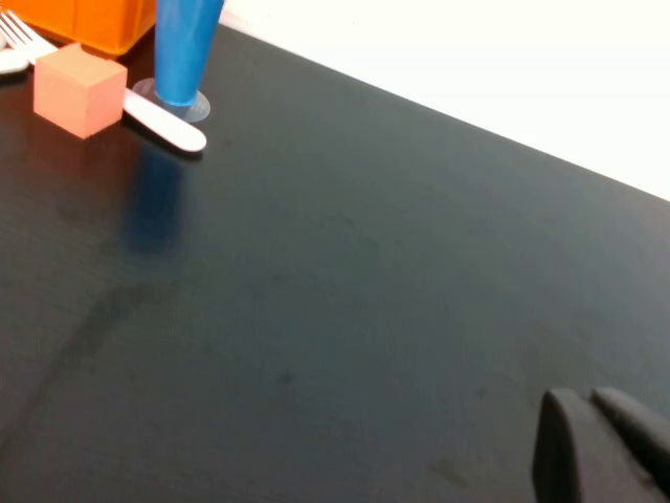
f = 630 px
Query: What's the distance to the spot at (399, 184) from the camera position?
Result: 0.446 m.
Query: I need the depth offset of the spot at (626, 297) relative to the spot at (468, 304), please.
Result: 0.064 m.
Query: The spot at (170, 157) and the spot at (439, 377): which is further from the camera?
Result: The spot at (170, 157).
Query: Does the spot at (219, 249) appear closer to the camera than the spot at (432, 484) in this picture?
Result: Nope.
